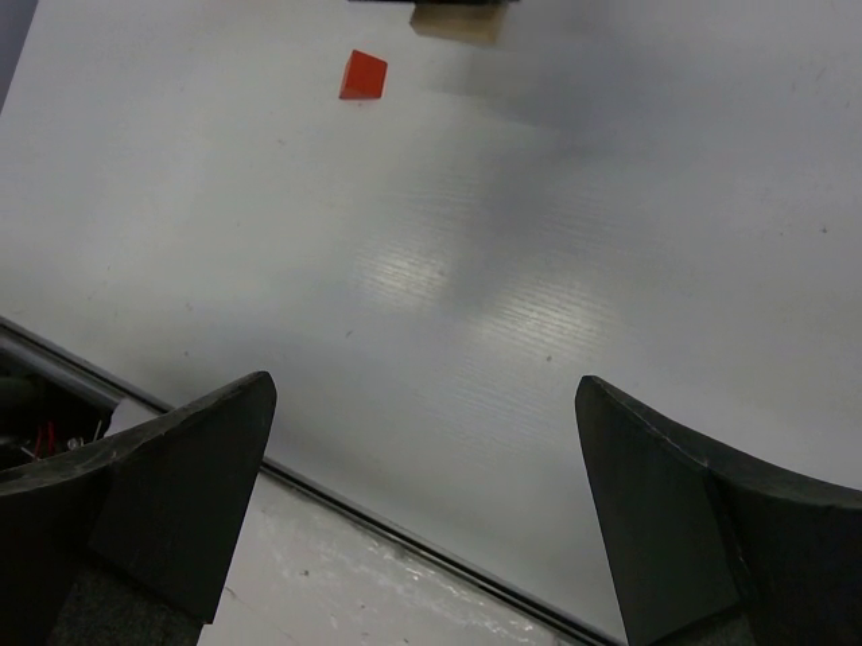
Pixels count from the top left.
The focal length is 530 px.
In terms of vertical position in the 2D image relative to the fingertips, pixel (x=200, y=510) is further down.
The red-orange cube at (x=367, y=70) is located 33.0 cm from the end effector's fingertips.
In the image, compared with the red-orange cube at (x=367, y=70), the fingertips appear lower.
